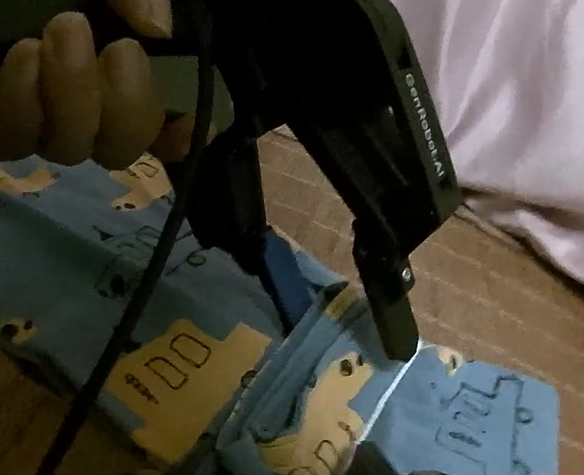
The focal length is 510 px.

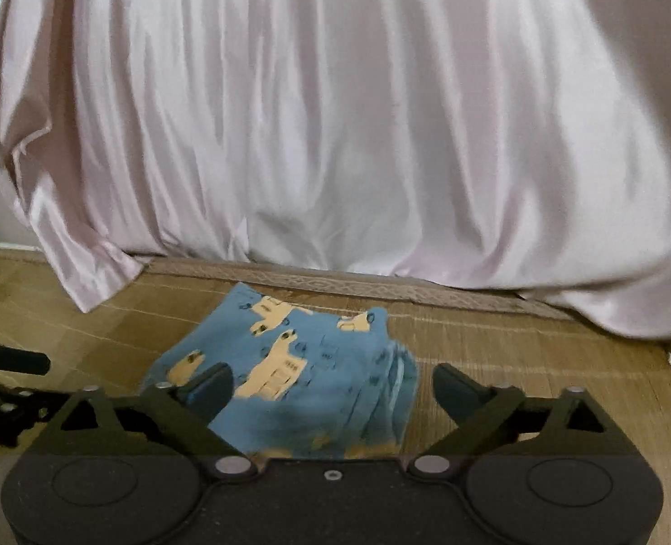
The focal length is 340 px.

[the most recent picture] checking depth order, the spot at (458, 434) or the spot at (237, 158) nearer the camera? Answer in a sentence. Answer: The spot at (458, 434) is closer.
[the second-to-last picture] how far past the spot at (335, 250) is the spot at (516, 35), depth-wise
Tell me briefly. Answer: 0.102m behind.
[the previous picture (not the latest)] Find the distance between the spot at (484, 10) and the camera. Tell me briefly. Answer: Somewhere near 0.435m.
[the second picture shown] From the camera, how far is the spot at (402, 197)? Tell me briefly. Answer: About 0.380m from the camera.
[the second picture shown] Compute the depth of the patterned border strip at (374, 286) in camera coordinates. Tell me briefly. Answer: 0.418m from the camera.
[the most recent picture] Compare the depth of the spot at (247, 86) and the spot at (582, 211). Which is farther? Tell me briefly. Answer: The spot at (247, 86).
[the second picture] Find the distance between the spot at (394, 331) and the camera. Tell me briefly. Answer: 0.351m from the camera.
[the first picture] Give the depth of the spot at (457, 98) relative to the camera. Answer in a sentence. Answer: I'd say 0.474m.
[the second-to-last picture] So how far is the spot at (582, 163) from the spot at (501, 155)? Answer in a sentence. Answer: It comes to 0.079m.
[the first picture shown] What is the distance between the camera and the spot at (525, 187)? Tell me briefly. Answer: 0.450m.
